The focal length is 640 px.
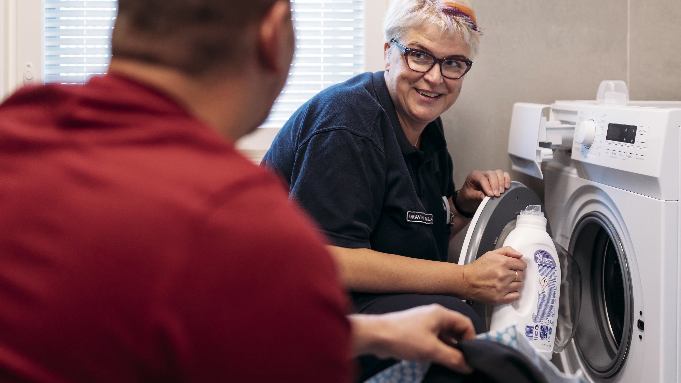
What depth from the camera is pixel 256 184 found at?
0.46 m

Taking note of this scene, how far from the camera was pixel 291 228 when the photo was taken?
45 cm

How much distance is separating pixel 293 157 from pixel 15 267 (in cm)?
103

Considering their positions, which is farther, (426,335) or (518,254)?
(518,254)

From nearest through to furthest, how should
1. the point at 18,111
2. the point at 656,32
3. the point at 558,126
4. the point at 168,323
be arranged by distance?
the point at 168,323 < the point at 18,111 < the point at 558,126 < the point at 656,32

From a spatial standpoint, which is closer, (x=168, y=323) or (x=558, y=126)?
(x=168, y=323)

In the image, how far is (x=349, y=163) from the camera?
52.4 inches

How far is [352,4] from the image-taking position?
2.03 m

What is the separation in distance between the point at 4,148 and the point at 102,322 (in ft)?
0.53

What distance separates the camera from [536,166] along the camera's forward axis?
5.78ft

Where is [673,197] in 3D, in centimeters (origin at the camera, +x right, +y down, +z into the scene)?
(67, 1, 123)

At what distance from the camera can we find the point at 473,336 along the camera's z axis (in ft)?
2.81

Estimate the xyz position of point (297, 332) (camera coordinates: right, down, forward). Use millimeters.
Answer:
(-29, 97, 442)

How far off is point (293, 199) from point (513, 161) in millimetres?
938

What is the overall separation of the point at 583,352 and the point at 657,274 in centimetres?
45

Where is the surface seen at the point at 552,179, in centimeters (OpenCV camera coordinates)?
(61, -4, 180)

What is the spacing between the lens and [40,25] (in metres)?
1.98

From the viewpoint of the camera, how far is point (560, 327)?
1591mm

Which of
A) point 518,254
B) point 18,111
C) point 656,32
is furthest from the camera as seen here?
point 656,32

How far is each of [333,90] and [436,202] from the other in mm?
386

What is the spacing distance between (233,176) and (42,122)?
0.52ft

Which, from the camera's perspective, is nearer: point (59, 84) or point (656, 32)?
point (59, 84)

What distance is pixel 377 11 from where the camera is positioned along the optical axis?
201 centimetres
